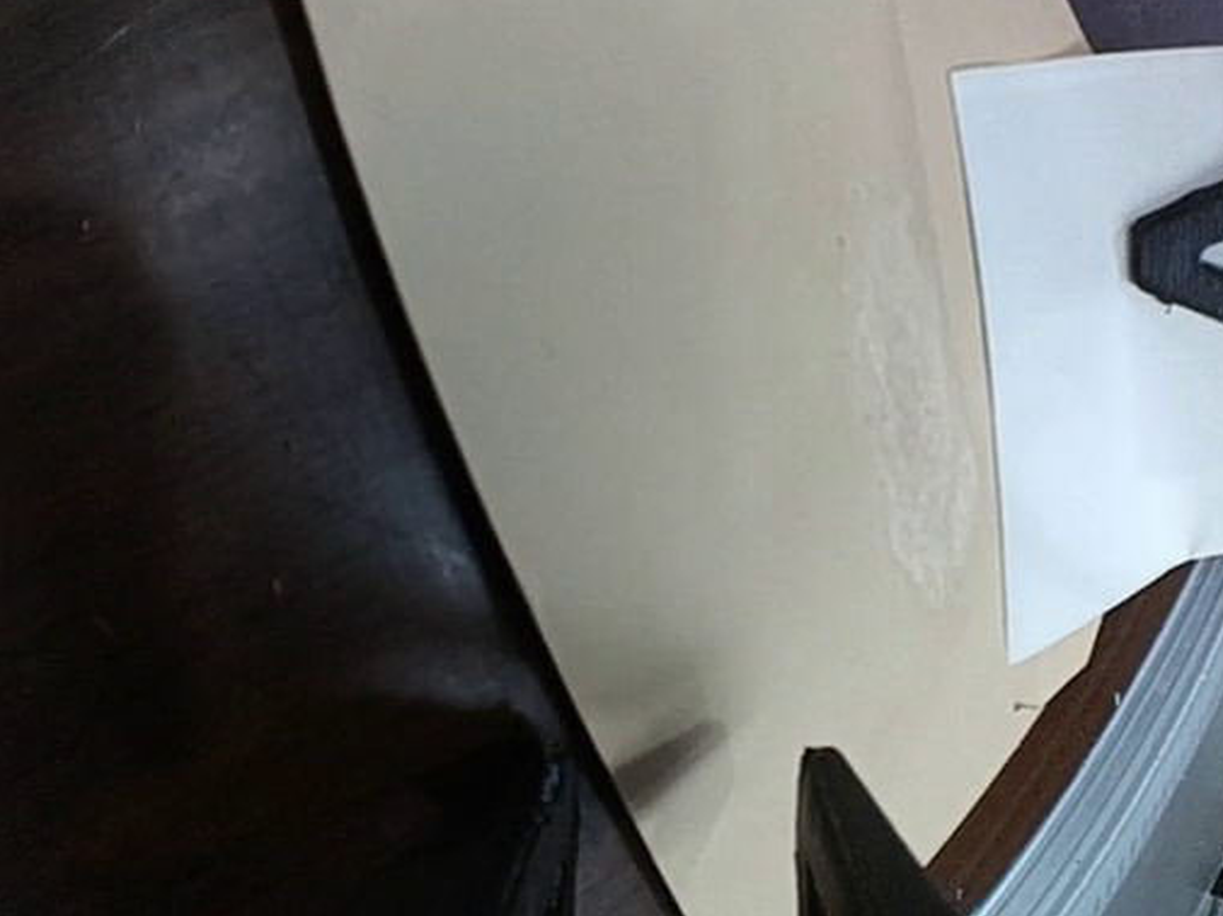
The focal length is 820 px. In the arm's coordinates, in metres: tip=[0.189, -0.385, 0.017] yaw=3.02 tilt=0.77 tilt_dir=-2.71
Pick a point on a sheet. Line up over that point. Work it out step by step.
Sheet: at (1149, 420)
Where the gripper would land: (636, 752)
Error right in the picture ≈ 0.131 m
Error up in the picture ≈ 0.036 m
Picture right, in the arm's axes = (cos(yaw), sin(yaw)) = (cos(3.02), sin(3.02)) = (-0.993, 0.121)
Picture up, in the arm's axes = (-sin(yaw), cos(yaw)) = (-0.121, -0.993)
Move = error right × picture right + error up × picture up = 0.131 × (-0.993, 0.121) + 0.036 × (-0.121, -0.993) = (-0.134, -0.020) m
New position = tip + move = (0.189, -0.385) + (-0.134, -0.020) = (0.055, -0.405) m
Length of the move = √((-0.134)² + (-0.020)²) = 0.135 m
Lined up already (within 0.02 m)? 0.135 ≥ 0.02, so no
